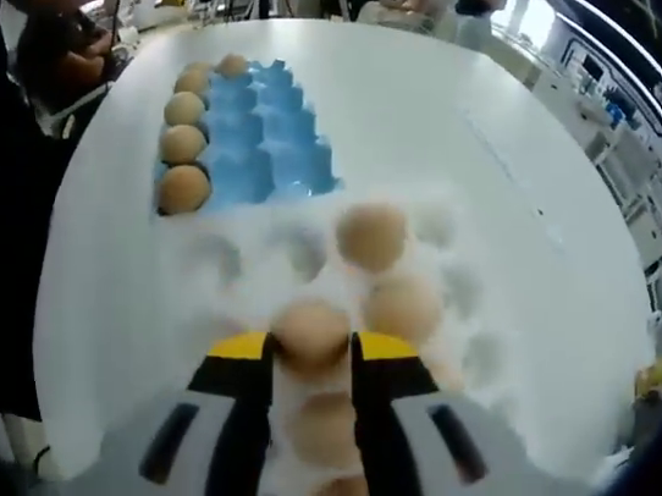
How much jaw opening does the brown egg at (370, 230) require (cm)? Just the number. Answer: 4.1
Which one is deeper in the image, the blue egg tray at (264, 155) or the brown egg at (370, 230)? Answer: blue egg tray
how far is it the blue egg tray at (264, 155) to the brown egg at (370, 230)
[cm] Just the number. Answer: 9.7
